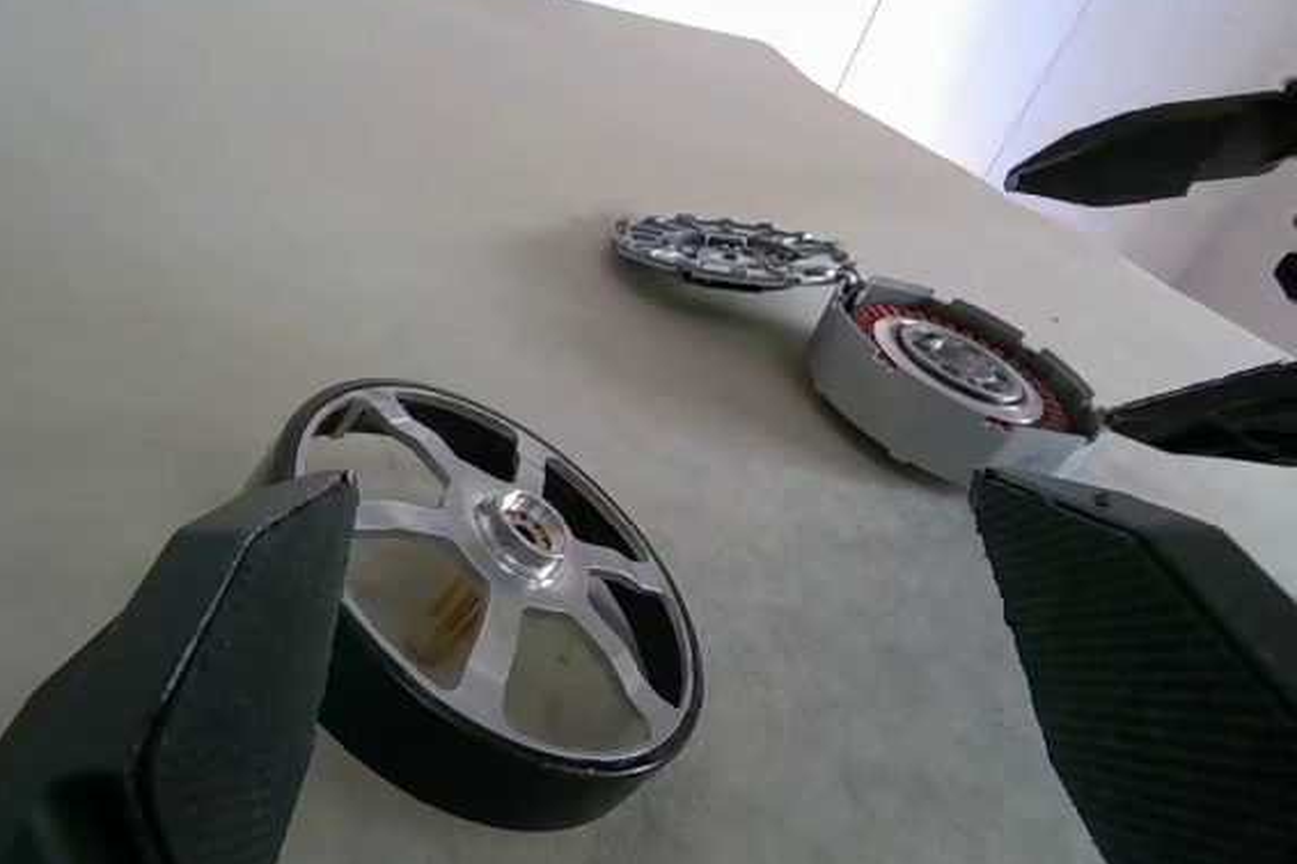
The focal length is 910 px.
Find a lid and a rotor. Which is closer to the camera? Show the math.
Lid: pixel (725, 253), depth ~ 31.8 cm
Rotor: pixel (493, 601), depth ~ 13.2 cm
Depths: 13.2 < 31.8
Closer: rotor
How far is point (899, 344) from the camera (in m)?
0.275
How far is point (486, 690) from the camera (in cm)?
11.9
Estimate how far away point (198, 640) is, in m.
0.063
